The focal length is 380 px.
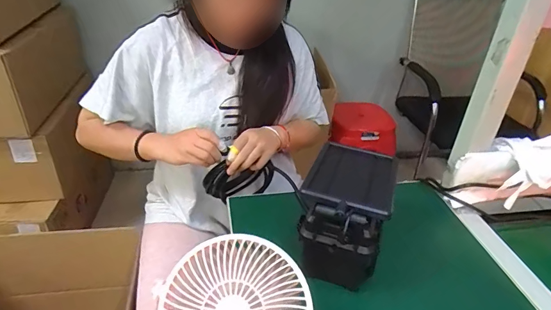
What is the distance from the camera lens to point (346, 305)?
50.7 cm

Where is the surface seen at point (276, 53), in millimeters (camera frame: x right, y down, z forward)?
(2, -207, 768)

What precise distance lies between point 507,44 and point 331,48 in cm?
122.4

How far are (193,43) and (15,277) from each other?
789 millimetres

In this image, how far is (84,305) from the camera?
1.081 meters

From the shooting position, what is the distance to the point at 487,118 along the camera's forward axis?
61.2 cm

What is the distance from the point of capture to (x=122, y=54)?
2.461 ft

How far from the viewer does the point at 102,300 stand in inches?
42.65

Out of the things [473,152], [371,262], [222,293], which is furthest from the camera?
[473,152]

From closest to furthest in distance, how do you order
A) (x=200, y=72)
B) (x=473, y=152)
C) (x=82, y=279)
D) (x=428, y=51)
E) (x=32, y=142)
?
1. (x=473, y=152)
2. (x=200, y=72)
3. (x=82, y=279)
4. (x=32, y=142)
5. (x=428, y=51)

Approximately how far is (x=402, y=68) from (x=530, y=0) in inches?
54.40

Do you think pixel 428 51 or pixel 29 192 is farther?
pixel 428 51

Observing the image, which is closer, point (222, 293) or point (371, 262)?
point (222, 293)

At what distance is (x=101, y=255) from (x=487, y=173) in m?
0.938

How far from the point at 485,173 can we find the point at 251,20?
52.2 centimetres

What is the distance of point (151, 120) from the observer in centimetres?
80.9

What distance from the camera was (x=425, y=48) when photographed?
177.8 centimetres

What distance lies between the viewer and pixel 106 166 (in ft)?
5.271

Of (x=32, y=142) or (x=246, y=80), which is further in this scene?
(x=32, y=142)

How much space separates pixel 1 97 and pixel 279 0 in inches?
36.61

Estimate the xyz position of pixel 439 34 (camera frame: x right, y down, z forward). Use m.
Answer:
(0.762, -0.560, 1.745)

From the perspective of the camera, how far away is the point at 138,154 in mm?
721

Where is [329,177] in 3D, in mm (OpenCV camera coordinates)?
(77, 31, 532)
